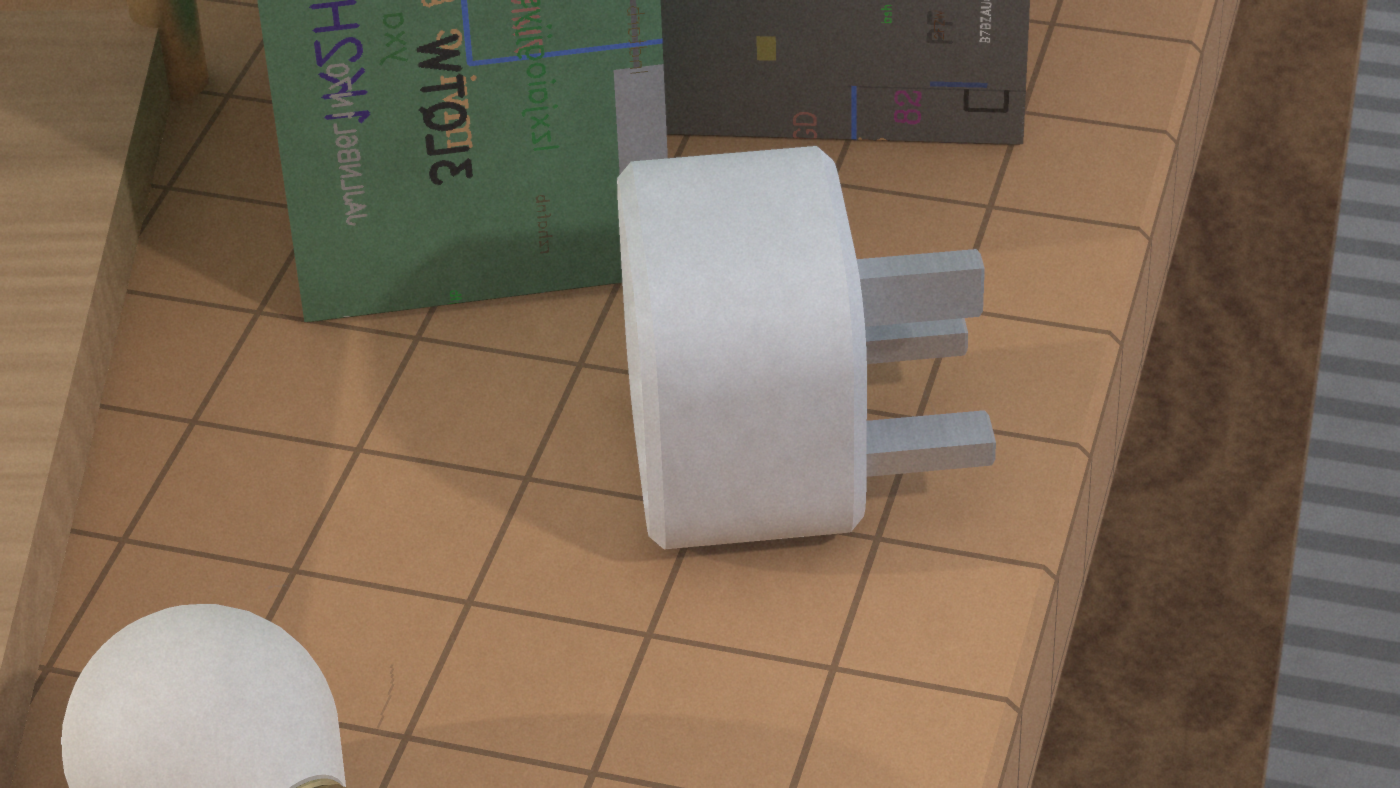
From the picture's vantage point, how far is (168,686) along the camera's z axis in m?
0.358

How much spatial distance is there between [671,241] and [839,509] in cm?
4.1

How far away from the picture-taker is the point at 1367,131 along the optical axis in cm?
185.7

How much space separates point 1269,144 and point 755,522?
492 millimetres

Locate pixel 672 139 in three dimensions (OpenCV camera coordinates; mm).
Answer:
(-4, -39, 484)

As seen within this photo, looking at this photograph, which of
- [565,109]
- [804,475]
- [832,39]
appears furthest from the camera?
[832,39]

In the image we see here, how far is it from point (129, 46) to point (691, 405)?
0.136m

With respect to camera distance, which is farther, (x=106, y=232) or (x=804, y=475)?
(x=106, y=232)

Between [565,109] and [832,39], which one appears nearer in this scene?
[565,109]

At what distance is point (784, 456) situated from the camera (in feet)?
1.303

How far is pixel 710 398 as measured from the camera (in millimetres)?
390

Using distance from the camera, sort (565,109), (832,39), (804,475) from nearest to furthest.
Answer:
(804,475), (565,109), (832,39)

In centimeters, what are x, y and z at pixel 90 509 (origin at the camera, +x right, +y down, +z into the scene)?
(-8.2, 1.5, 42.5)

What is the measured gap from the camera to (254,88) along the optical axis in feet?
1.630

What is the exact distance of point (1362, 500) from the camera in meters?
1.623

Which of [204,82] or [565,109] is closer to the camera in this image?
[565,109]

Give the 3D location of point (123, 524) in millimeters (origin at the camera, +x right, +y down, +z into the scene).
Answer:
(-77, 17, 423)

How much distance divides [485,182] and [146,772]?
11.6 centimetres

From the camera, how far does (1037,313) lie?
1.477 ft

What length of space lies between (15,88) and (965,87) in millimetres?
142

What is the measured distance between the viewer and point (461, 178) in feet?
1.444

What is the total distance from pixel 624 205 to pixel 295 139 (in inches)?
2.18

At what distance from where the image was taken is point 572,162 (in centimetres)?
44.1
